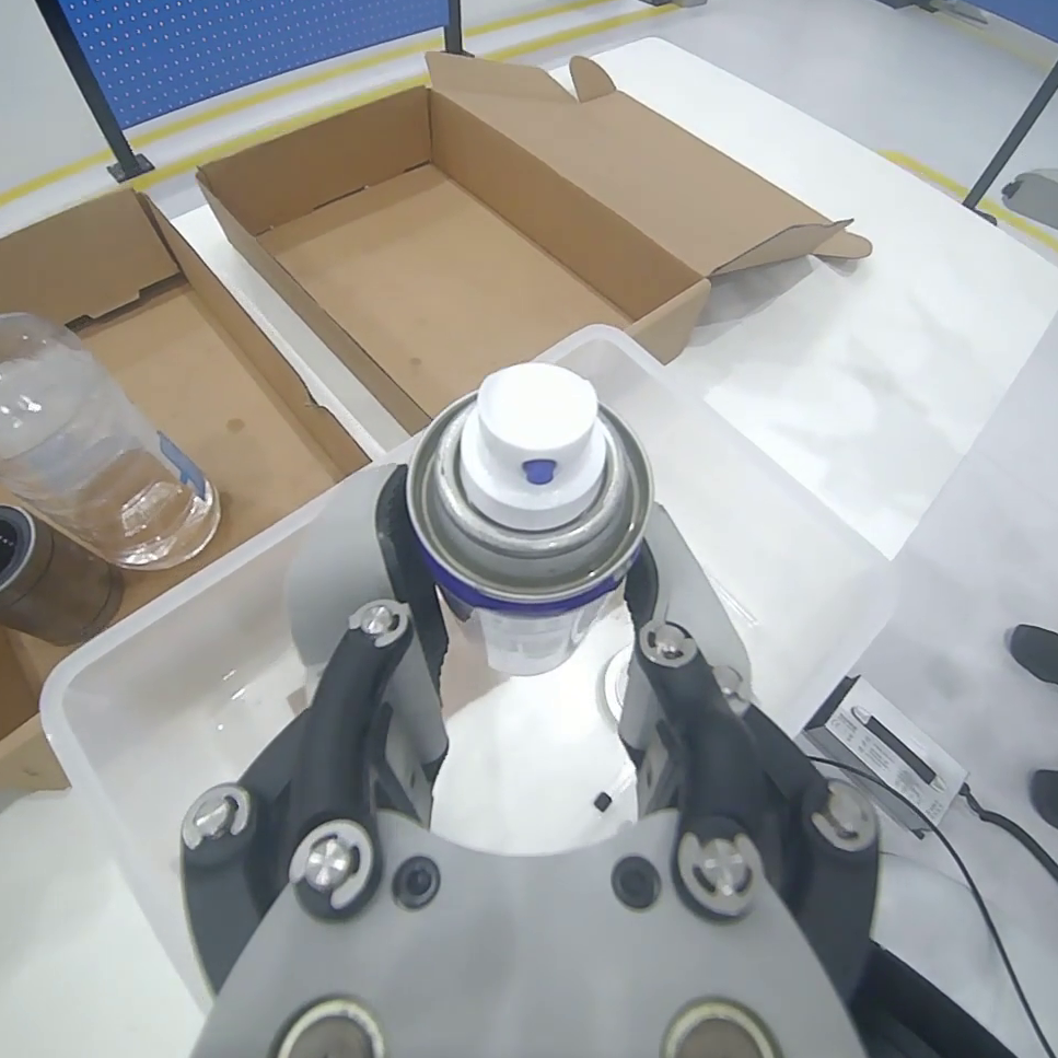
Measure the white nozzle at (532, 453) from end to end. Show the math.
Real size ≈ 2.8 cm
Edges: (514, 527), (554, 366)
Size in the image = √((554 - 514)² + (527 - 366)²) = 166 px
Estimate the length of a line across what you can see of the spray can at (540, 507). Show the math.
Real size ≈ 5.0 cm
Edges: (439, 585), (634, 435)
Size in the image = √((634 - 439)² + (585 - 435)²) = 246 px
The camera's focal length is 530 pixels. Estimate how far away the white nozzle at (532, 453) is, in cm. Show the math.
Depth = focal length × real size / size in the image = 530 × 2.8 / 166 = 8.9 cm
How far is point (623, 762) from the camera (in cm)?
26.9
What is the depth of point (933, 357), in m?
0.43
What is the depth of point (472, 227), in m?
0.45
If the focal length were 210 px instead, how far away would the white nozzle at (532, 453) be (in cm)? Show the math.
Depth = focal length × real size / size in the image = 210 × 2.8 / 166 = 3.5 cm
